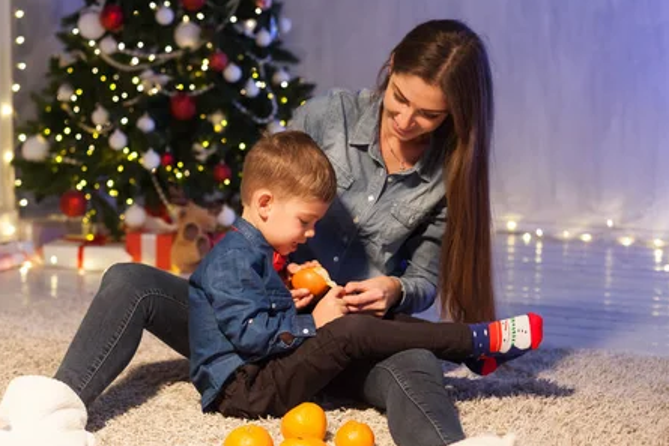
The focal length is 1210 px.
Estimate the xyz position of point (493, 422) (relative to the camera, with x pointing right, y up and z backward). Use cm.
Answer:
(33, -41, -250)

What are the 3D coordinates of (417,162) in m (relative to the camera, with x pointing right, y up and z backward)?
(0.18, 0.13, -2.69)

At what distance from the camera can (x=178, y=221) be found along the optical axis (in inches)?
176

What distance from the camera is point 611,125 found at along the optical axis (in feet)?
17.1

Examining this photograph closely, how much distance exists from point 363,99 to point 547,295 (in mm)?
1520

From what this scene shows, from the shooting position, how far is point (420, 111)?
2.49m

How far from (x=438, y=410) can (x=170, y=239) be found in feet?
7.72

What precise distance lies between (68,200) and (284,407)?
2.41 meters

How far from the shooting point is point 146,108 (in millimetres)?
4425

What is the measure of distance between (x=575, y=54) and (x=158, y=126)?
1895mm

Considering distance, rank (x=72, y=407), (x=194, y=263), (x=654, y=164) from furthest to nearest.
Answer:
(x=654, y=164) > (x=194, y=263) > (x=72, y=407)

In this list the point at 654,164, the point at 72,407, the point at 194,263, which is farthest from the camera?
the point at 654,164

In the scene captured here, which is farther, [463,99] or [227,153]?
[227,153]

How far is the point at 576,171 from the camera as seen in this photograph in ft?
17.4

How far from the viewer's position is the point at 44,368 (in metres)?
2.88

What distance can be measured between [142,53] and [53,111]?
433 mm

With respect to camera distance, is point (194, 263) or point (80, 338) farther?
point (194, 263)

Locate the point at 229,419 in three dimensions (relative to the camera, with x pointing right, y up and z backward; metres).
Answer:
(-0.21, -0.40, -2.46)

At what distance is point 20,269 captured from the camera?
4.37m

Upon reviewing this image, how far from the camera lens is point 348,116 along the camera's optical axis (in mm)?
2755

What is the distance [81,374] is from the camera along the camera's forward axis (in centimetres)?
236

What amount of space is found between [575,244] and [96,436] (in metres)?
3.16

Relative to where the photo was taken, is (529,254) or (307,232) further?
(529,254)
